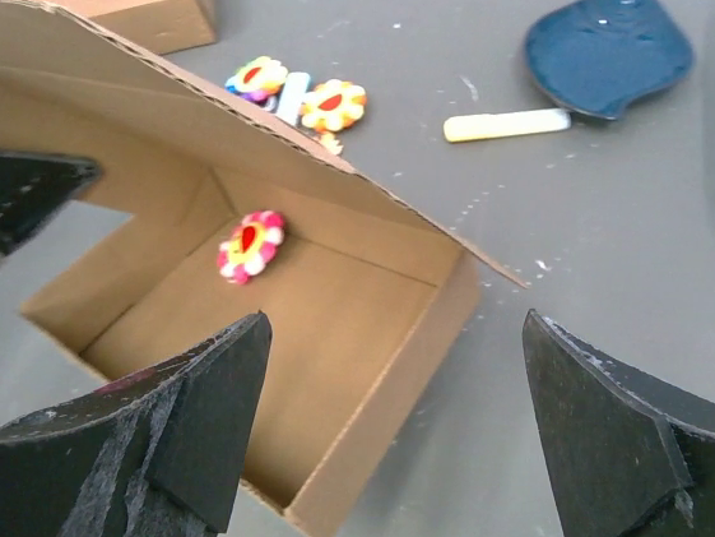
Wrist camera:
To back away from the flower toy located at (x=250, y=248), should the gripper move toward the right or left side of the image? right
Would the flower toy have to move leftward in the picture to reach its centre? no
